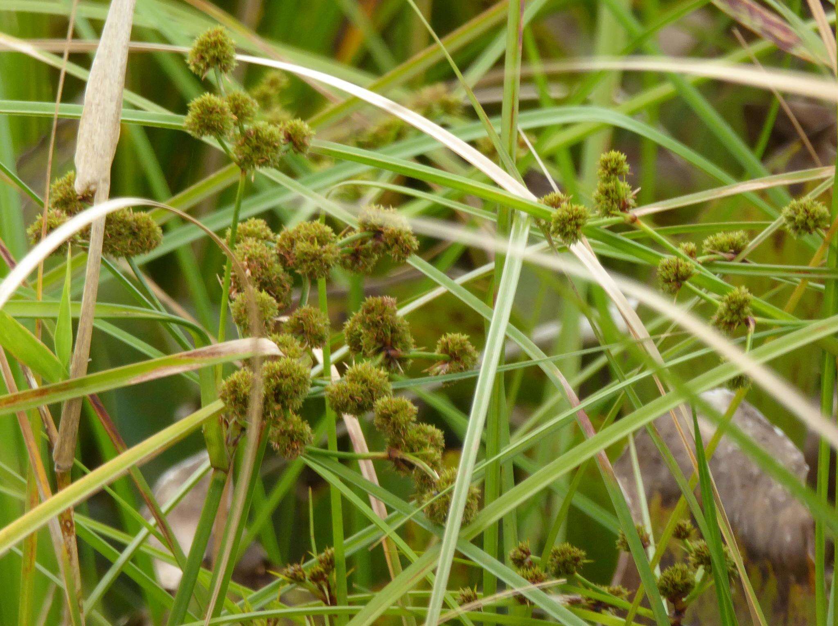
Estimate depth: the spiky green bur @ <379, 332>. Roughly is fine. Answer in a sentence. From the lens, the spiky green bur @ <379, 332> is about 246 mm away.
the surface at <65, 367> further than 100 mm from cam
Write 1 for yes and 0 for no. 1
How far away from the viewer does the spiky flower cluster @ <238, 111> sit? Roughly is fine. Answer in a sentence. Relative to the camera, the spiky flower cluster @ <238, 111> sits at a depth of 249 mm.
